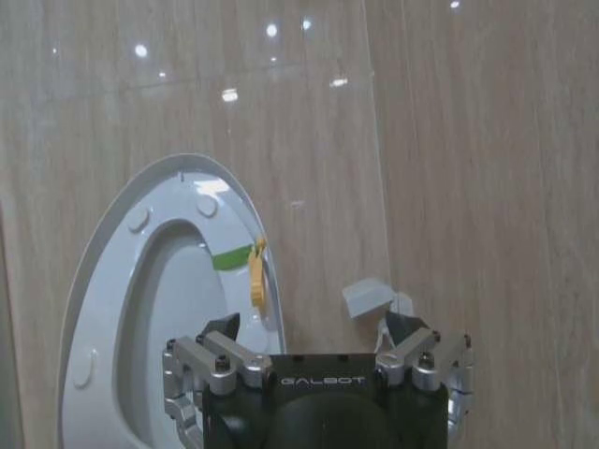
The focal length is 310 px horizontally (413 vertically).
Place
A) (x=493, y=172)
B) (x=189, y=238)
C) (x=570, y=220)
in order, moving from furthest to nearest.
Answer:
(x=189, y=238), (x=493, y=172), (x=570, y=220)

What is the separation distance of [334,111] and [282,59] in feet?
0.63

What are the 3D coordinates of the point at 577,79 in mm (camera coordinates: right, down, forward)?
(293, -116, 313)

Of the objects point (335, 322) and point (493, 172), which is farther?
point (335, 322)

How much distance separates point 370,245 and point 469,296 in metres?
0.33

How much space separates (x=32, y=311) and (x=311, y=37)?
974 mm

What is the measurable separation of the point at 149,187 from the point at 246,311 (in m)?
0.29

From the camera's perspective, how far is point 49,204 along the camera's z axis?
0.84m

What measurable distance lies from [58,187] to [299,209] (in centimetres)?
67.4

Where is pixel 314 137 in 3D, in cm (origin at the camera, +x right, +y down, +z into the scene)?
(4.2, -19.5, 87.1)

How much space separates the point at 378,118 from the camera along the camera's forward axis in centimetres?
87.4

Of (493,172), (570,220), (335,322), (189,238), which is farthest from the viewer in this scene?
(335,322)

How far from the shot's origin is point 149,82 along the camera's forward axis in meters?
0.86

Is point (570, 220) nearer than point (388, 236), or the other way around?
point (570, 220)

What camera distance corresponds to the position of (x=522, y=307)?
422 mm

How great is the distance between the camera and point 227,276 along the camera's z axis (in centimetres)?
53.5

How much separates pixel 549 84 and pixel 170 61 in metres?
0.87

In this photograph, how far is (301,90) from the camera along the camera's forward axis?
87.9cm

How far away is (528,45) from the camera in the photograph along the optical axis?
0.37 meters

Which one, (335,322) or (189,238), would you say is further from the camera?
(335,322)

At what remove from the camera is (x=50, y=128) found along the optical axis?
84.6 cm

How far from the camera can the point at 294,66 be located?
0.88 m

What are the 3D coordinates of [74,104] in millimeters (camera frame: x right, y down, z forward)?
(-633, -262, 849)
